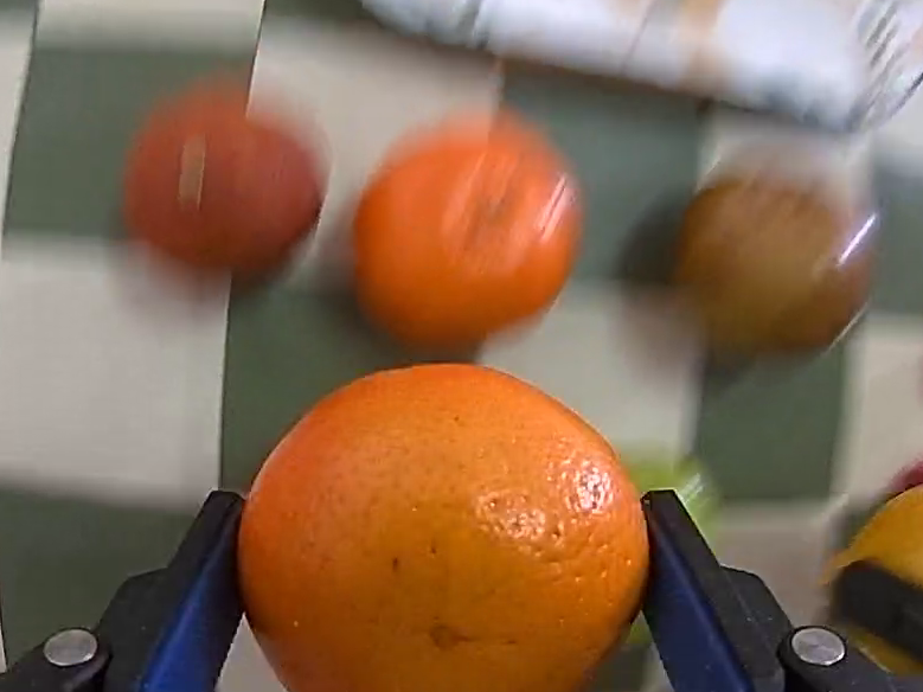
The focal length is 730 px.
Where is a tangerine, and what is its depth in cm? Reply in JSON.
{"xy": [468, 230], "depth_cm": 18.9}
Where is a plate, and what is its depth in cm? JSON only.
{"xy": [622, 29], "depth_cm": 22.4}
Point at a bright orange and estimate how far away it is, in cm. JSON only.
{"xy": [444, 556], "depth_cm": 8.7}
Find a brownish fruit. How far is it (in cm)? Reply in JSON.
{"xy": [776, 260], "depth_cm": 19.9}
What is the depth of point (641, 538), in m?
0.099
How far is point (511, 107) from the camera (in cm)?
23.8
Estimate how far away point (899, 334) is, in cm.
27.0
